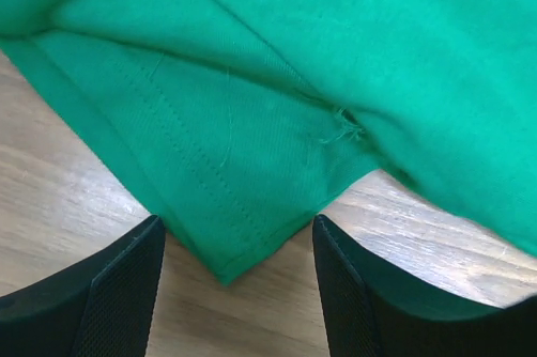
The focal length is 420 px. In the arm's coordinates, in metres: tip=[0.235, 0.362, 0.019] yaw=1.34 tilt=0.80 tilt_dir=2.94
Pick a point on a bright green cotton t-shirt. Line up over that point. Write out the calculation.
Bright green cotton t-shirt: at (244, 61)
Where the gripper would land: (236, 226)
Offset right in the picture ≈ 0.004 m
Offset up in the picture ≈ 0.055 m
Picture right, in the arm's axes = (cos(yaw), sin(yaw)) = (cos(1.34), sin(1.34)) = (0.229, 0.973)
Picture up, in the arm's axes = (-sin(yaw), cos(yaw)) = (-0.973, 0.229)
Move = offset right · picture right + offset up · picture up = 0.004 · (0.229, 0.973) + 0.055 · (-0.973, 0.229) = (-0.053, 0.016) m
Goal = tip + move = (0.235, 0.362) + (-0.053, 0.016) = (0.182, 0.378) m
Distance to move = √((-0.053)² + 0.016²) = 0.055 m
Lined up before moving (within 0.02 m)? 0.055 ≥ 0.02, so no
